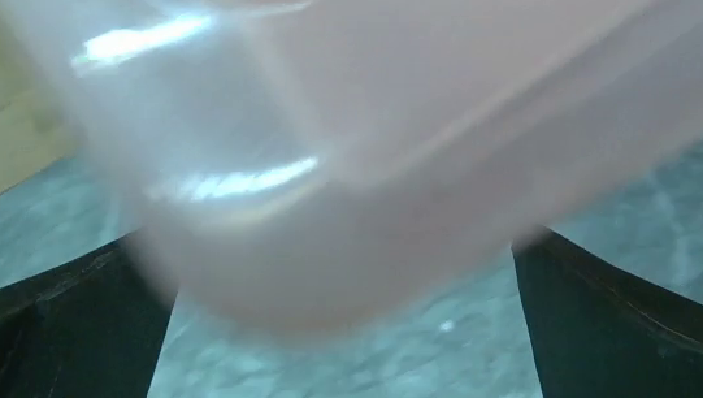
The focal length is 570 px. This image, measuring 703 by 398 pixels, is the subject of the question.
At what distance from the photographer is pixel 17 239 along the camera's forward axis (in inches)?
12.57

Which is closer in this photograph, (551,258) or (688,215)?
(551,258)

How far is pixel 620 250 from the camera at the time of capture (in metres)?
0.24

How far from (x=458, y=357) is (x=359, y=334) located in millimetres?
47

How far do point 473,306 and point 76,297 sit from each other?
7.54 inches

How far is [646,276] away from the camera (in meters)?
0.24

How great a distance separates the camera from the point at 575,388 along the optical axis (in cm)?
10.6

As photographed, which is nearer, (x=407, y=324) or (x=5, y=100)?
(x=5, y=100)

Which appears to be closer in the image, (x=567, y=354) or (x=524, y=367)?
(x=567, y=354)

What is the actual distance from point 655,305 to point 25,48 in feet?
0.55

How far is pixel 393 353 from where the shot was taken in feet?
0.88

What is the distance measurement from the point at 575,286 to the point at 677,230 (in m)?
0.16

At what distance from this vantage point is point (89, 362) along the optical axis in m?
0.10

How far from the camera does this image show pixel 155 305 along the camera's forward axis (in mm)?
133

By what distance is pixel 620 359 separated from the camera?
8.7 centimetres

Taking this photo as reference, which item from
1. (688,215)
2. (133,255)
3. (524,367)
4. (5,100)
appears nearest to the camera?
(133,255)

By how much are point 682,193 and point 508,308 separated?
0.09 meters

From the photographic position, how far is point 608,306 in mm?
90

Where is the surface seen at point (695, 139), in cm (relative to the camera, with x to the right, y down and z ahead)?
(14.2, -2.4, 22.6)

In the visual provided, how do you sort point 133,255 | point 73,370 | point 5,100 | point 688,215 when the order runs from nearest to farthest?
point 73,370
point 133,255
point 5,100
point 688,215

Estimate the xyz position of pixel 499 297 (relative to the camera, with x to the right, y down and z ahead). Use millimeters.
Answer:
(66, 44, 254)

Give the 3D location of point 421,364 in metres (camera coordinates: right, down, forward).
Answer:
(0.033, 0.076, 0.266)

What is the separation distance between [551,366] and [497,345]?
0.468 ft
